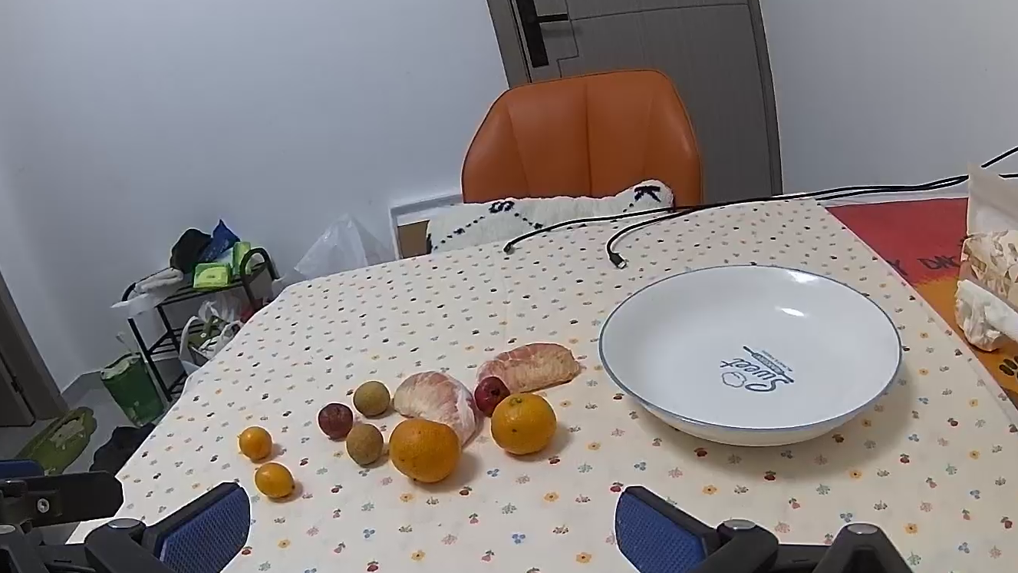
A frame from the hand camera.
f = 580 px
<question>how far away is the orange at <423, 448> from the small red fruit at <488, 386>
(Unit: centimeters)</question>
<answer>7.9 centimetres</answer>
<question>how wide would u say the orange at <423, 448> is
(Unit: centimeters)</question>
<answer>4.3 centimetres</answer>
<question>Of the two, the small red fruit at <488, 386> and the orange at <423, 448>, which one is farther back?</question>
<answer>the small red fruit</answer>
